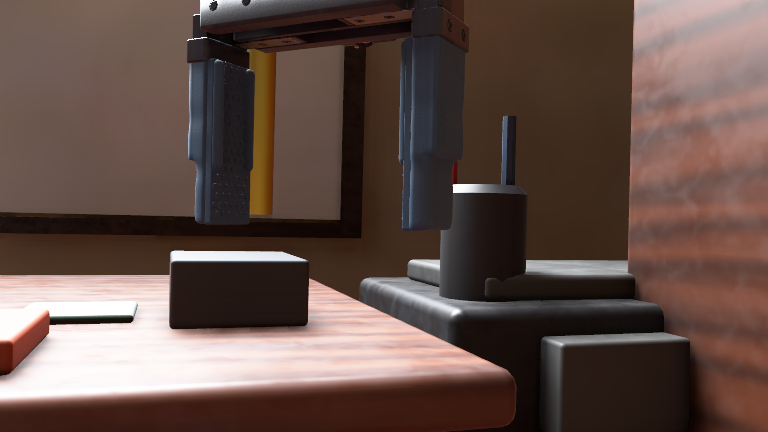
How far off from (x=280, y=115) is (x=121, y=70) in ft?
1.341

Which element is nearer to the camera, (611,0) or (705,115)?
(705,115)

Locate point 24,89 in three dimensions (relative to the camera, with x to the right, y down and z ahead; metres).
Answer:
(-0.863, -0.304, 1.626)

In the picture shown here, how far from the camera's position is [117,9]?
5.540 ft

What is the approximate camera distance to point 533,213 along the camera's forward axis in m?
2.171

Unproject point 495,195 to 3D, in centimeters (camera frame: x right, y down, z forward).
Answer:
(12.3, -2.3, 74.6)

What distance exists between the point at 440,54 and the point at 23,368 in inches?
13.30

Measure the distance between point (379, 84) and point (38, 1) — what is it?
0.911 m

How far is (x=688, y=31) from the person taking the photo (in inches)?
28.68

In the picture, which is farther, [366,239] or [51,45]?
[366,239]

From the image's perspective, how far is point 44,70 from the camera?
64.54 inches

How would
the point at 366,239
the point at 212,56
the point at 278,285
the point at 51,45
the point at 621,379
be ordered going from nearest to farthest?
the point at 212,56 < the point at 278,285 < the point at 621,379 < the point at 51,45 < the point at 366,239

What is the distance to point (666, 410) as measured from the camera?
70.6cm

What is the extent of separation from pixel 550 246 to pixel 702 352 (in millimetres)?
1507

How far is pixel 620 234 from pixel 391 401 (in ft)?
6.593

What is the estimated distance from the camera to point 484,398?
0.444 m

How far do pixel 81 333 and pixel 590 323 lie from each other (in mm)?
498

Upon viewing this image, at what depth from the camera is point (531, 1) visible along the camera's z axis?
216.4 cm

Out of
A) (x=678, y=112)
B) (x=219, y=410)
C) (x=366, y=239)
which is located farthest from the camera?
(x=366, y=239)

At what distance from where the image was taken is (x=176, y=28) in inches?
68.18

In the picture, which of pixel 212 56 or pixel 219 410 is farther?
pixel 219 410

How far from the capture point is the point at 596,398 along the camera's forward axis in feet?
2.231

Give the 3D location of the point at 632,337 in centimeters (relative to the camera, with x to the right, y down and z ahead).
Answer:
(26.2, 12.8, 71.5)
